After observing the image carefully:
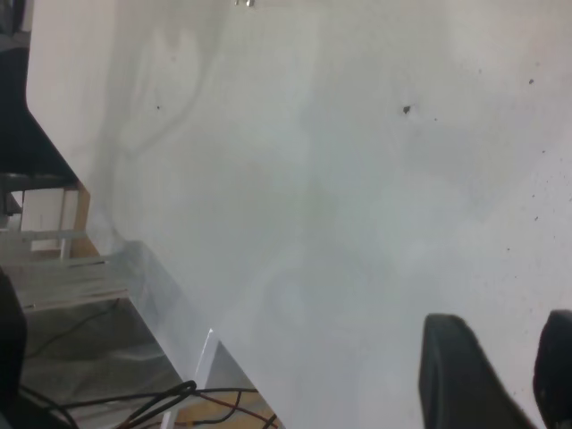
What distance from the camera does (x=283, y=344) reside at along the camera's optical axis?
386 millimetres

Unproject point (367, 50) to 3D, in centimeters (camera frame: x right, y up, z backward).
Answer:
(4.9, 9.6, -31.2)

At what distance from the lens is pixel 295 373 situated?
0.378m

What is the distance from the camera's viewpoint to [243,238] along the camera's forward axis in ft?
1.369

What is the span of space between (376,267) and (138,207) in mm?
317

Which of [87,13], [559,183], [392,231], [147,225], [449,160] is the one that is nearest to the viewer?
[559,183]

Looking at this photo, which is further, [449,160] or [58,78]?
[58,78]

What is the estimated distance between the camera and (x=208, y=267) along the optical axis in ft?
1.507

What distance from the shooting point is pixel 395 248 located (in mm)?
304

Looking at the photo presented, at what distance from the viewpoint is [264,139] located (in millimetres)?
390

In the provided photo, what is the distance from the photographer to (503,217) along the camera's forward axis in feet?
0.833

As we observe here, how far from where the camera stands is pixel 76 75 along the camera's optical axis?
671 mm

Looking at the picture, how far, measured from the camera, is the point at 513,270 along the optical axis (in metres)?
0.252

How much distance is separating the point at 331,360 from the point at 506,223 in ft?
0.490

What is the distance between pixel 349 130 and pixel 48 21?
586 millimetres

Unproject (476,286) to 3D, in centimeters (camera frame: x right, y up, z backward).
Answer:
(9.5, -3.3, -26.7)

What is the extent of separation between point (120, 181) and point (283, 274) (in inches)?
11.15

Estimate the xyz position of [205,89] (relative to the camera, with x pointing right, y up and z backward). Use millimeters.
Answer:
(-62, 106, -447)

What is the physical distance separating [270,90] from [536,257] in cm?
21.3

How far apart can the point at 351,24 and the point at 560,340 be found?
0.811 feet

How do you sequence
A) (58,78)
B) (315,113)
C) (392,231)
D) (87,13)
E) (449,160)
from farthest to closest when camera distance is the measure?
1. (58,78)
2. (87,13)
3. (315,113)
4. (392,231)
5. (449,160)

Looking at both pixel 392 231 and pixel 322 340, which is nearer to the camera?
pixel 392 231

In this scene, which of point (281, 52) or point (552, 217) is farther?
point (281, 52)
